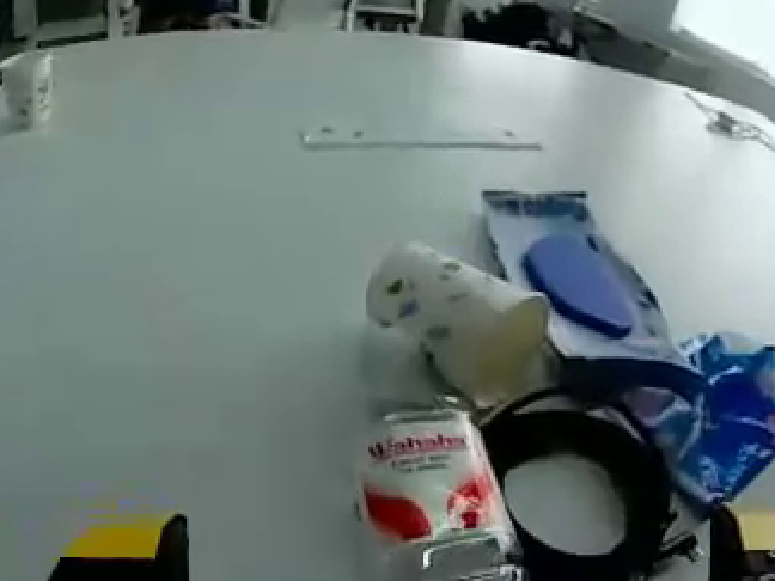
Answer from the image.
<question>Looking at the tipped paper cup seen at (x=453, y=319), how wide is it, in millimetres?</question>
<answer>51 millimetres</answer>
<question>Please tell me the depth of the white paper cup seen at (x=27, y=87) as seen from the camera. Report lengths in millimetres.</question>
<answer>395 millimetres</answer>
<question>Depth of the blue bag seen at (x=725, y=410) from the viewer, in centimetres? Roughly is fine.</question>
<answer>28 centimetres</answer>
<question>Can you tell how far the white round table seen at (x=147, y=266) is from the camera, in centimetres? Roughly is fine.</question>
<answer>30 centimetres</answer>
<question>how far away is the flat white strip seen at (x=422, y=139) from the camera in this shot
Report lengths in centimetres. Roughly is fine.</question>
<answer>53 centimetres</answer>
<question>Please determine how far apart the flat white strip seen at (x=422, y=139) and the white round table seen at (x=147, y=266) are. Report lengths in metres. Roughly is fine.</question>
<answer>0.33 metres</answer>
